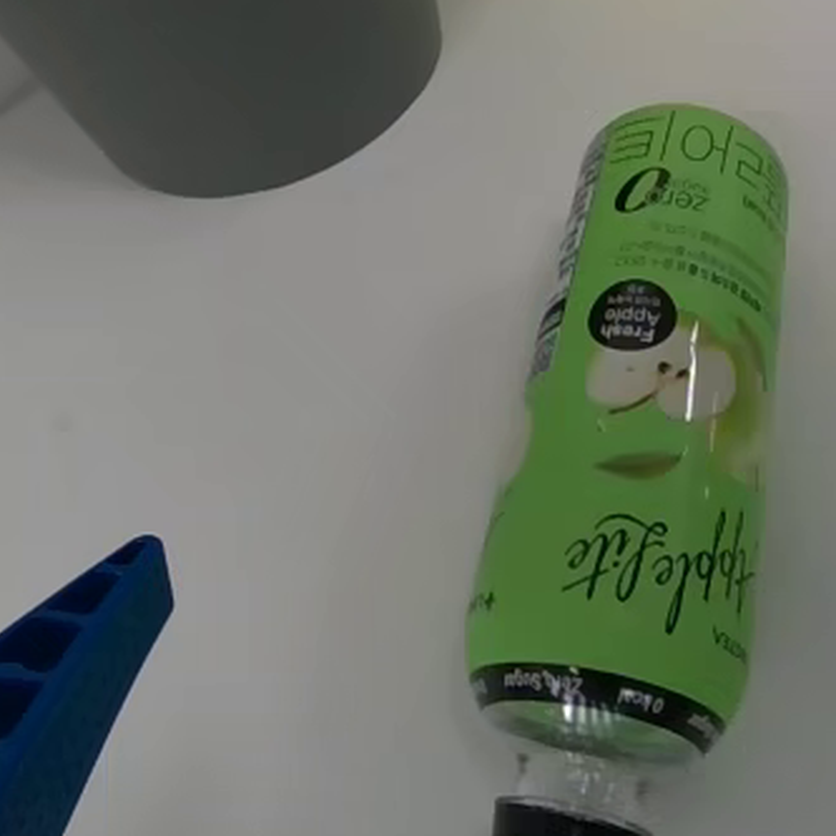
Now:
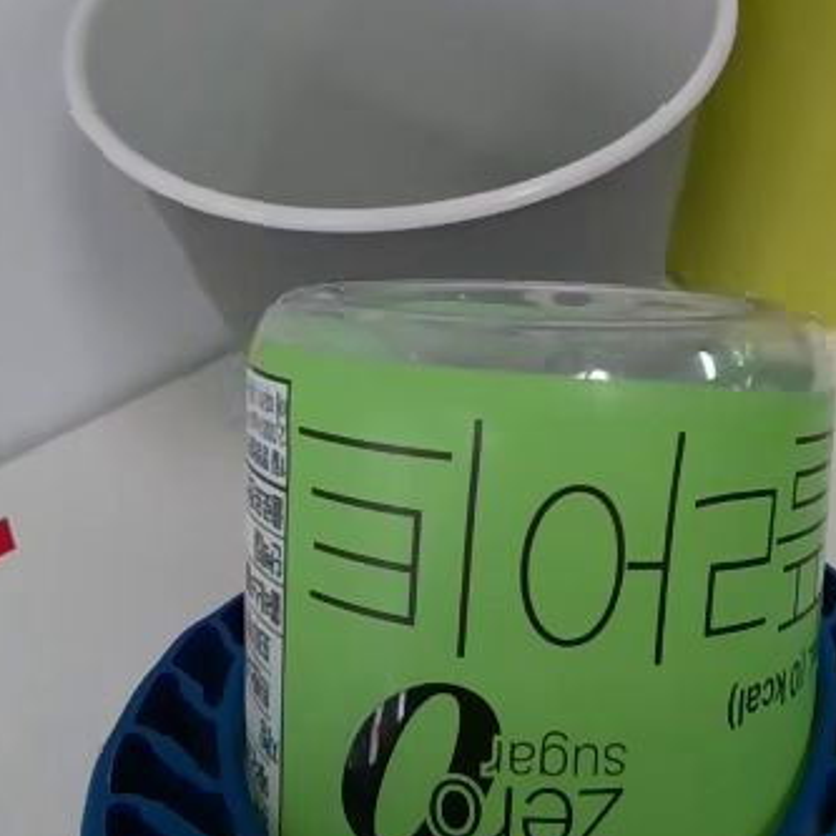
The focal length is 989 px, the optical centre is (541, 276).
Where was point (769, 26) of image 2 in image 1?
out of view
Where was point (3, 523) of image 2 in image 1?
out of view
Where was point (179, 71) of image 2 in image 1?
out of view
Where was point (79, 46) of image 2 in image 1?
out of view
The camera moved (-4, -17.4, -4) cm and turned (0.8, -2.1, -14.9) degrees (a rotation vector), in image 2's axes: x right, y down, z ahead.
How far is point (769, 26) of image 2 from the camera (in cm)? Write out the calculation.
In image 1: out of view, so can't triangulate
Estimated depth ≈ 35.7 cm
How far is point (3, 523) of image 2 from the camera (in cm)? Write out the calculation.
In image 1: out of view, so can't triangulate
Estimated depth ≈ 44.9 cm
